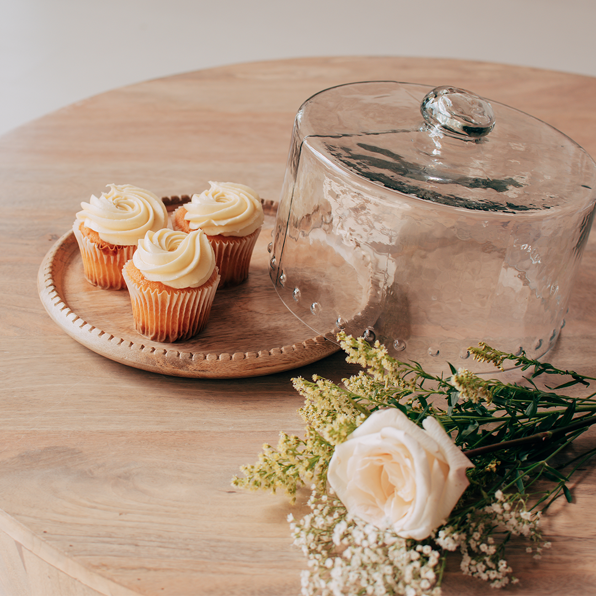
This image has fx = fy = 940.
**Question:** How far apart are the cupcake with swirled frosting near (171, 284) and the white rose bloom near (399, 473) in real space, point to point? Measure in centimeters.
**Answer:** 23.9 centimeters

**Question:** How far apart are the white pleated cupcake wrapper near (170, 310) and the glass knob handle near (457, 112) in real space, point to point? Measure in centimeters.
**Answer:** 25.6 centimeters

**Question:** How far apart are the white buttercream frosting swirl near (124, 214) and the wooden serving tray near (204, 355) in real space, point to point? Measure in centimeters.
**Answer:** 13.7 centimeters

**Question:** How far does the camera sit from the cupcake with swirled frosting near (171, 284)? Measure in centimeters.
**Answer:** 68.5 centimeters

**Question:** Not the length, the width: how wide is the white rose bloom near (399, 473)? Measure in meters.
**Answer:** 0.076 meters

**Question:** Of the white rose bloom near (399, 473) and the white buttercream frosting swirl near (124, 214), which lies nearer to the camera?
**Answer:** The white rose bloom

